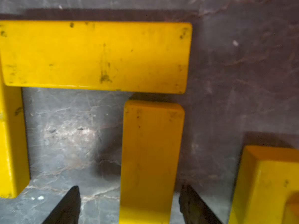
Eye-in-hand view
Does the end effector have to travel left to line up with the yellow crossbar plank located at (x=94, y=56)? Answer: Yes
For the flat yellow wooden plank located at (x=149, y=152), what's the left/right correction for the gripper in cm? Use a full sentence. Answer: Measured left/right from the fingertips, the flat yellow wooden plank located at (x=149, y=152) sits 1.0 centimetres right.
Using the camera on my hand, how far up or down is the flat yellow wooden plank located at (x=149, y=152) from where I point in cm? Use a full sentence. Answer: For the arm to point straight at the flat yellow wooden plank located at (x=149, y=152), its up/down shift in the gripper's own frame is 2.5 centimetres up.
